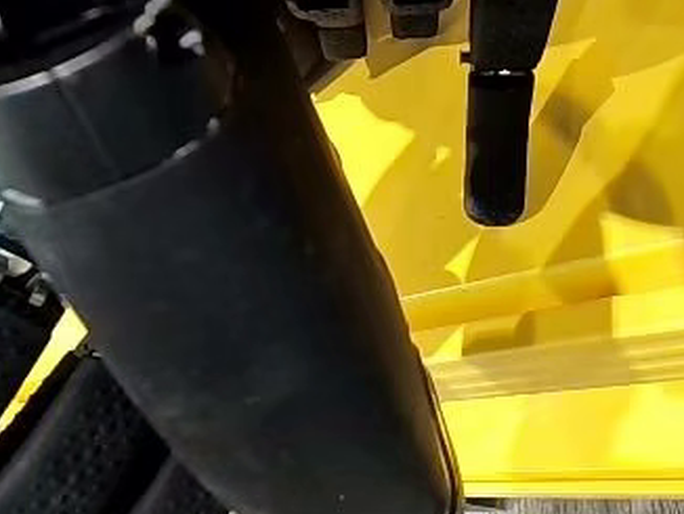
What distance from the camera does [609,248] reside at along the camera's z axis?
0.483 feet

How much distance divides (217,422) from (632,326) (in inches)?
4.11

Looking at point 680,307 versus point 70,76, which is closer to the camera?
point 70,76

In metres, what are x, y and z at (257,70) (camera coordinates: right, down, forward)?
(-0.007, -0.016, 0.052)

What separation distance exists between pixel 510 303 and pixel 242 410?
0.107 metres

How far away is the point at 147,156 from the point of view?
0.165 ft

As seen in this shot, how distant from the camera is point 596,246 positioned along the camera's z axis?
5.92 inches

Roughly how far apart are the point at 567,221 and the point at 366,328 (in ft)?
0.356

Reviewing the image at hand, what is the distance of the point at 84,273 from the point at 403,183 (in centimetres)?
15.0

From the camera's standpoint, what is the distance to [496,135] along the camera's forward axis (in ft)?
0.472

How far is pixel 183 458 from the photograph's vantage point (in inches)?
2.80

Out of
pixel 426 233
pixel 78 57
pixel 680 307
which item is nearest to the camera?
pixel 78 57

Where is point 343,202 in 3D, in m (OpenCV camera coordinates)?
(0.000, -0.005, 0.062)

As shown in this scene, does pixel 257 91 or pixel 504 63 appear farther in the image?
pixel 504 63

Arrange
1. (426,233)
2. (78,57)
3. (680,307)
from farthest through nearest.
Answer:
(426,233), (680,307), (78,57)

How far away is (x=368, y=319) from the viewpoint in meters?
0.065

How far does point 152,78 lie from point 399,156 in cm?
16.0

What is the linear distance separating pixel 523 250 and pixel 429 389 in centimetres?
9.3

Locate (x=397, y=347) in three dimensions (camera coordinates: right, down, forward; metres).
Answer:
(0.006, 0.010, 0.070)

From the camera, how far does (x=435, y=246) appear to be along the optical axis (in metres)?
0.182

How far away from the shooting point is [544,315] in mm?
153

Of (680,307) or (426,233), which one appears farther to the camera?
(426,233)

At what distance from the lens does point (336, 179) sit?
62 millimetres
